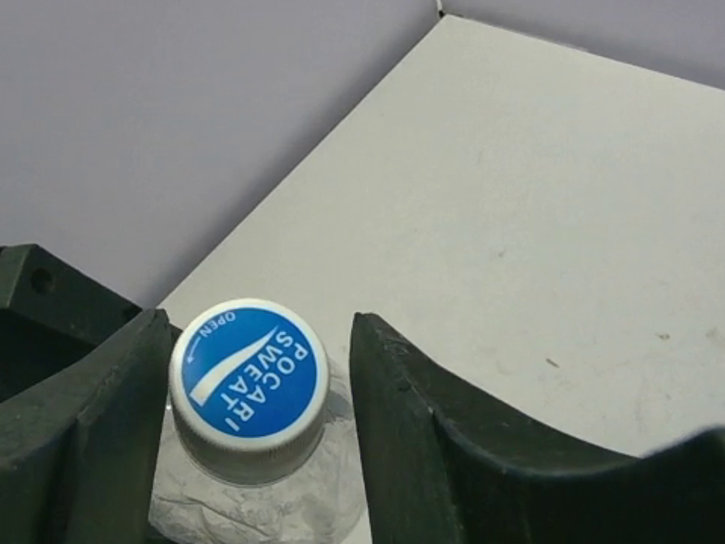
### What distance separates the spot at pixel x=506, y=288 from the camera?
About 66.1 centimeters

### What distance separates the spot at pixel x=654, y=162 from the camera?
About 69.4 centimeters

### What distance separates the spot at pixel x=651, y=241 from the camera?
About 64.9 centimeters

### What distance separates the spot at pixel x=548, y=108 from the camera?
About 76.8 centimeters

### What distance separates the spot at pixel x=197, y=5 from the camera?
About 62.9 centimeters

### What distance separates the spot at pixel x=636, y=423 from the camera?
About 56.5 centimeters

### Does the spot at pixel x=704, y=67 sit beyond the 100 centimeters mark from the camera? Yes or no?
No

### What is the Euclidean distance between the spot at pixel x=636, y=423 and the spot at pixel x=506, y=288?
About 16.3 centimeters

